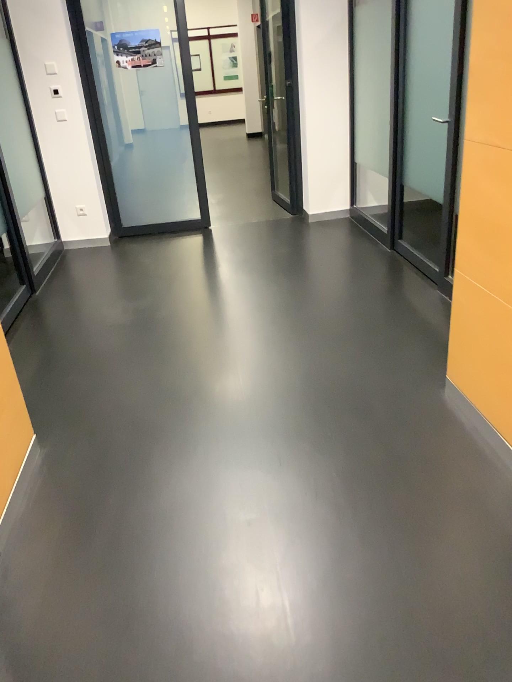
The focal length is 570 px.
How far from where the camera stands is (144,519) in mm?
1966

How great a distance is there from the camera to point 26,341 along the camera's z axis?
11.3ft

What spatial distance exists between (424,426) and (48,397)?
1792 mm

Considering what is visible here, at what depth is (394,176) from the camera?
13.8 ft

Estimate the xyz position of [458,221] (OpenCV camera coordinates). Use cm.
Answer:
(78, -43, 218)

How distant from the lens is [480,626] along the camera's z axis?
4.92 ft

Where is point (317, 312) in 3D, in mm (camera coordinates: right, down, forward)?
(381, -133, 3443)

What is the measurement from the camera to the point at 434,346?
2.91 m

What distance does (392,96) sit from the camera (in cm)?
397

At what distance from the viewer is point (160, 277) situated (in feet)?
14.1

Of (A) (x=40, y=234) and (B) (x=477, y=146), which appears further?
(A) (x=40, y=234)

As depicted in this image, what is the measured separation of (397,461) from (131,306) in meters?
2.27

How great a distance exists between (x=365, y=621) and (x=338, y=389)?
121 centimetres

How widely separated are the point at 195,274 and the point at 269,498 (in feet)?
8.36

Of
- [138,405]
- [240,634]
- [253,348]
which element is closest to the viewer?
[240,634]

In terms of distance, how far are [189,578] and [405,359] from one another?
1577 millimetres

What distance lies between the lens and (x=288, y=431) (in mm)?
2369

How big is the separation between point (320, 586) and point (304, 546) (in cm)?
16

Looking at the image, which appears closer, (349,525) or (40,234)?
(349,525)

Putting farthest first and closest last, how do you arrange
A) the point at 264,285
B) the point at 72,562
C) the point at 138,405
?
the point at 264,285, the point at 138,405, the point at 72,562

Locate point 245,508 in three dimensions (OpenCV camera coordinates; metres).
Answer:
(-0.03, 0.61, 1.97)

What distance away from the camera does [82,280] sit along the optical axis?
4402mm

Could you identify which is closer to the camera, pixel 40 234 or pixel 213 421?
pixel 213 421
